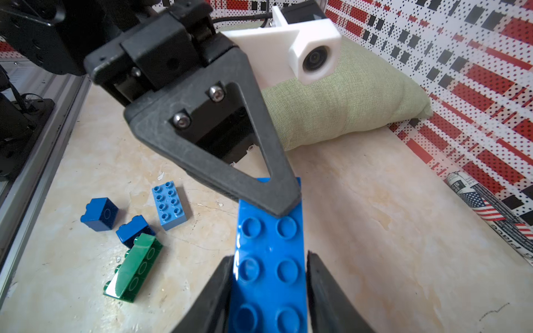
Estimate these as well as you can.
Prompt: Would the green brick located at (x=134, y=270) be cut away before the middle if you cropped the photo bit by bit from its right side?
Response: No

Prompt: Is the claim 'the green brick located at (x=134, y=270) is not on the right side of the photo' correct?
Response: Yes

